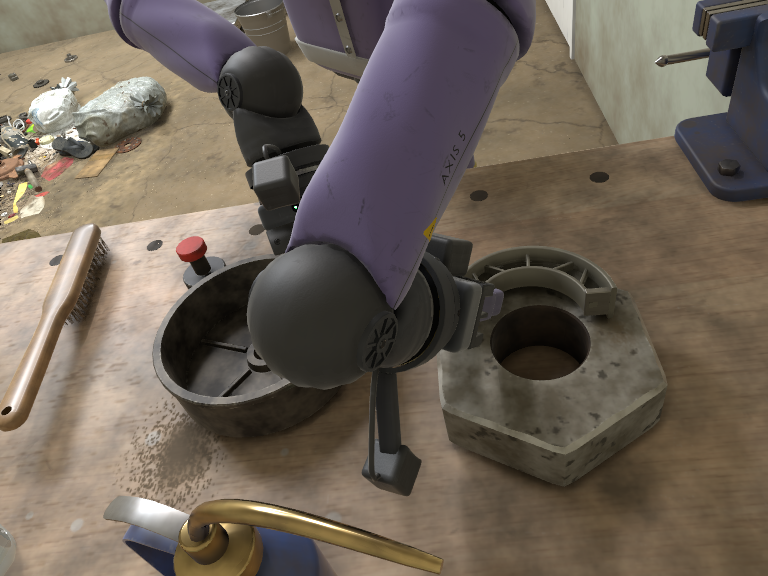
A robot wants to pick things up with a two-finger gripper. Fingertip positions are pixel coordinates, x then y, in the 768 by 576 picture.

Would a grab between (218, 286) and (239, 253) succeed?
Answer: No

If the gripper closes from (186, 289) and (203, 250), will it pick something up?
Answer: Yes

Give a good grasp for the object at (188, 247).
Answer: [[179, 280], [225, 257]]

